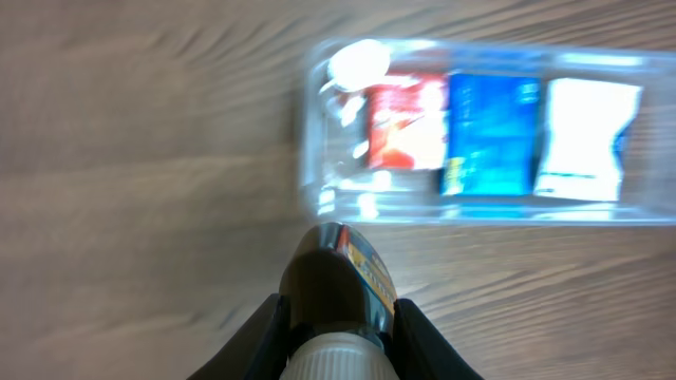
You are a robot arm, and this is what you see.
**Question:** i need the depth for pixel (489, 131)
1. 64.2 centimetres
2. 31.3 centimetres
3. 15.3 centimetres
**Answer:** 2.

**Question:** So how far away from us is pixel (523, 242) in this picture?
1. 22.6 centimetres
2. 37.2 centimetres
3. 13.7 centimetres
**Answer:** 2.

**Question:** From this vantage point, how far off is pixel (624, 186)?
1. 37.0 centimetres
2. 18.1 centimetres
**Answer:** 1.

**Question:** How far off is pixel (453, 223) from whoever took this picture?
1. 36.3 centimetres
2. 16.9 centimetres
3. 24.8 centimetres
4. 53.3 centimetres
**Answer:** 1.

